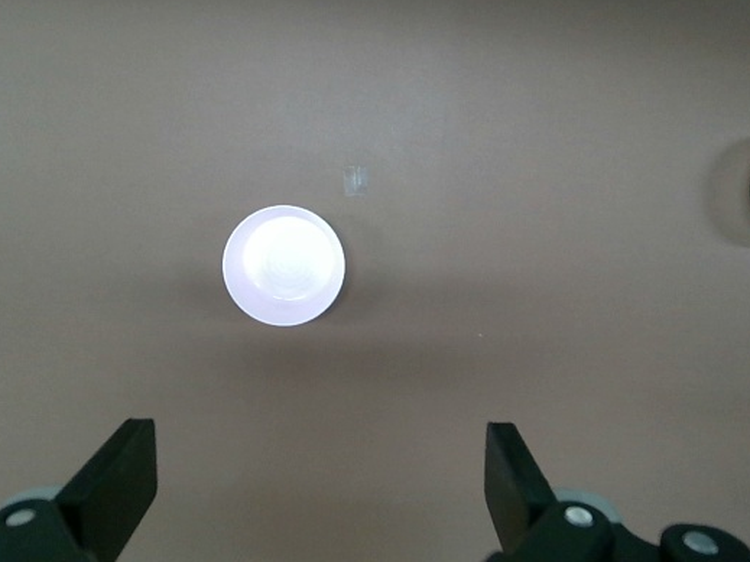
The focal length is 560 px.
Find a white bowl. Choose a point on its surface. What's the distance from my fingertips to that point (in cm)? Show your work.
Where the fingertips would meet: pixel (323, 433), depth ≈ 16.4 cm
White bowl: pixel (285, 254), depth ≈ 58.5 cm
Forward = object depth - fingertip depth = 58.5 - 16.4 = 42.1 cm
Right of the fingertips ≈ -6.6 cm
Down from the fingertips ≈ -2.7 cm
Total distance = sqrt(forward^2 + right^2 + down^2) = sqrt(42.1^2 + (-6.6)^2 + (-2.7)^2) = 42.7 cm
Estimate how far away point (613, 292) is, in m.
0.600
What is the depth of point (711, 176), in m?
0.587
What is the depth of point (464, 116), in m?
0.578
